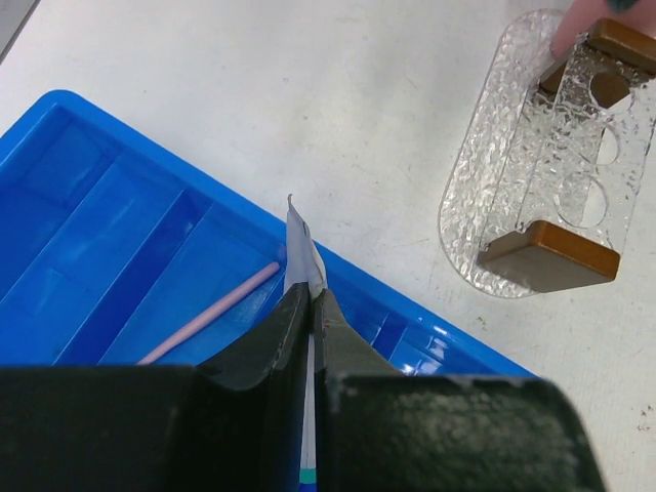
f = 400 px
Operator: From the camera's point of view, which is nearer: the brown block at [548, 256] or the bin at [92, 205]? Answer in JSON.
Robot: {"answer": "brown block"}
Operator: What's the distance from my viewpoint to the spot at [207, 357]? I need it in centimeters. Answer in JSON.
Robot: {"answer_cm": 28.5}
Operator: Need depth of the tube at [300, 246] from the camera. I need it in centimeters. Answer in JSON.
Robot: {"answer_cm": 15.7}
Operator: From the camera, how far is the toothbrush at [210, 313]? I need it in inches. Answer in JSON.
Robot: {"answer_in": 11.1}
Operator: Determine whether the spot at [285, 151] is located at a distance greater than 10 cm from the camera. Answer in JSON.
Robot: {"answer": true}
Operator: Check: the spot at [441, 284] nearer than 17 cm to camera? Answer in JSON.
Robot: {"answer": false}
